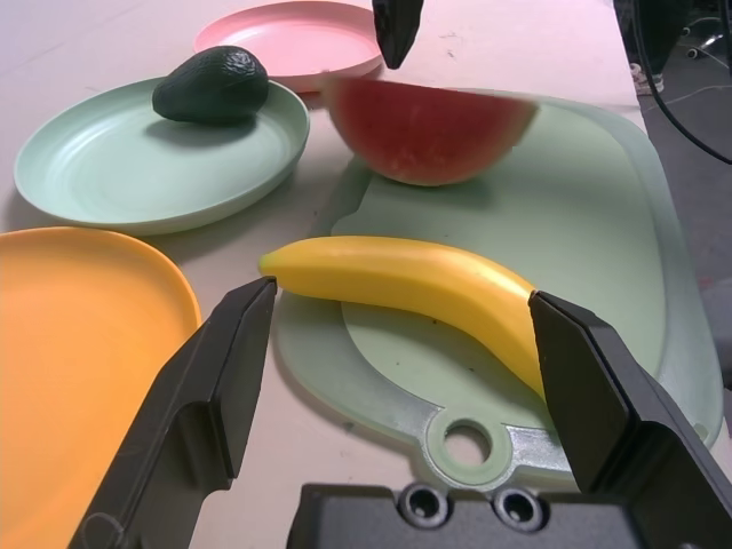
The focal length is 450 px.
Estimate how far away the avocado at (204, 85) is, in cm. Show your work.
True size ≈ 8.5 cm
Edge pixels: (158, 85), (268, 85)
Size in the image = 268 - 158 = 110 px
Depth = focal length * true size / size in the image = 450 * 8.5 / 110 = 34.8 cm
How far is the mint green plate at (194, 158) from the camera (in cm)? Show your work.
True size ≈ 19.1 cm
Edge pixels: (20, 153), (297, 161)
Size in the image = sqrt((297 - 20)^2 + (161 - 153)^2) = 277 px
Depth = focal length * true size / size in the image = 450 * 19.1 / 277 = 31.0 cm
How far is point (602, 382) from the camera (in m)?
0.088
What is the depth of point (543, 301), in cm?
11.8
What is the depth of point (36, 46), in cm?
50.0
